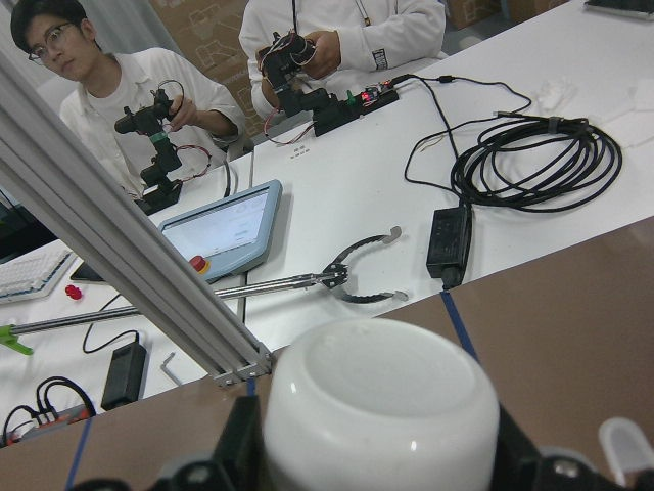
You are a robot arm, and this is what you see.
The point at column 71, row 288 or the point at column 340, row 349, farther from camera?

the point at column 71, row 288

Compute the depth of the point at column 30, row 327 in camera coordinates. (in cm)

I'd say 82 cm.

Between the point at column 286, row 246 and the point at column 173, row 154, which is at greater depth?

That's the point at column 173, row 154.

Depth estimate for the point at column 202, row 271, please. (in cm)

I'd estimate 81 cm.

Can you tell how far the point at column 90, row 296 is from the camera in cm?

Looks like 97 cm.

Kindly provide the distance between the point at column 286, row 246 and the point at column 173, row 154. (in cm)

Roughly 43 cm in a straight line.

